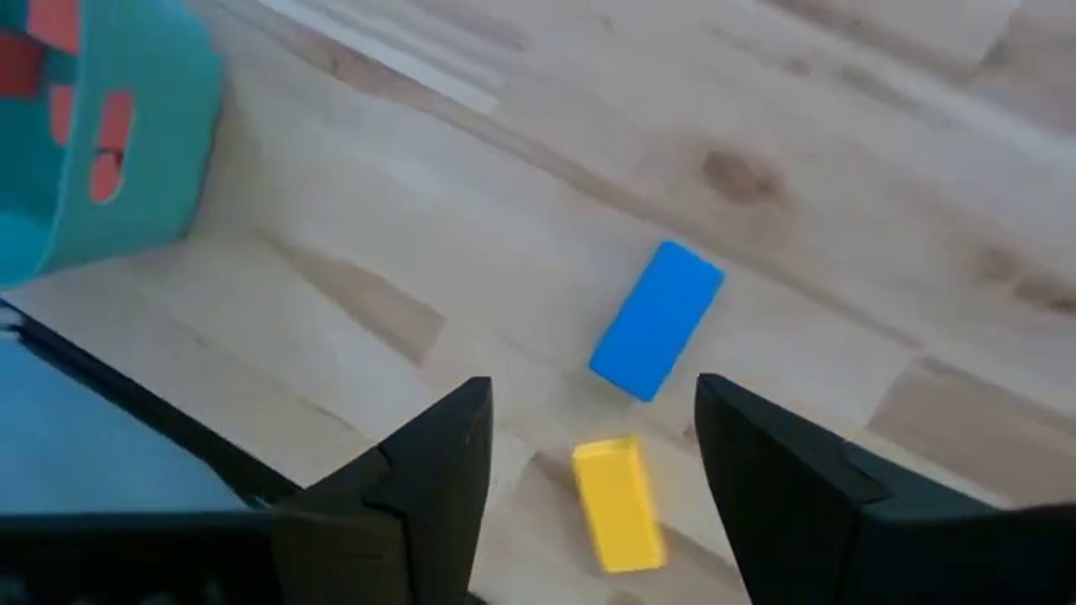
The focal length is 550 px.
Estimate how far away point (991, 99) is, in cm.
20.4
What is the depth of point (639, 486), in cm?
25.0
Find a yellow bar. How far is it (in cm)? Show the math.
Pixel: (617, 503)
Edges: (603, 440), (634, 571)
Span in pixels = sqrt((634 - 603)^2 + (571 - 440)^2) = 135 px
Actual span ≈ 6.3 cm
Distance = focal length * actual span / span in pixels = 550 * 6.3 / 135 = 25.7 cm
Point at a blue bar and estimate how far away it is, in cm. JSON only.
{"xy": [654, 320], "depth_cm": 23.1}
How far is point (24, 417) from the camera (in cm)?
35.2
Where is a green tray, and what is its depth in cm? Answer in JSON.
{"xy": [101, 152], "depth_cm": 21.8}
